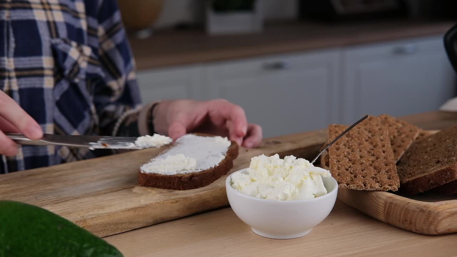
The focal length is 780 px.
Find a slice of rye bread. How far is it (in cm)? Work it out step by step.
Location: (191, 176)
Opposite edges: (140, 185), (237, 155)
Span in the image = √((237 - 140)² + (185 - 155)²) = 102 px
Actual span ≈ 10.3 cm
Distance from the camera = focal length · actual span / span in the image = 780 · 10.3 / 102 = 78.8 cm
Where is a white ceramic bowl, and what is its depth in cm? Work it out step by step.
Location: (282, 211)
Opposite edges: (233, 211), (331, 210)
Span in the image = √((331 - 233)² + (211 - 210)²) = 98 px
Actual span ≈ 8.8 cm
Distance from the camera = focal length · actual span / span in the image = 780 · 8.8 / 98 = 70.0 cm
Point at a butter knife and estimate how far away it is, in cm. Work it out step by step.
Location: (78, 141)
Opposite edges: (6, 136), (142, 148)
Span in the image = √((142 - 6)² + (148 - 136)²) = 137 px
Actual span ≈ 14.1 cm
Distance from the camera = focal length · actual span / span in the image = 780 · 14.1 / 137 = 80.3 cm
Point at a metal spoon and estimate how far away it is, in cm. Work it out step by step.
Location: (339, 136)
Opposite edges: (311, 161), (367, 115)
Span in the image = √((367 - 311)² + (161 - 115)²) = 72 px
Actual span ≈ 7.5 cm
Distance from the camera = focal length · actual span / span in the image = 780 · 7.5 / 72 = 81.2 cm
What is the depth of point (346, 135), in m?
0.847
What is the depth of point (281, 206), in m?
0.691
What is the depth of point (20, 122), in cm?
76.3
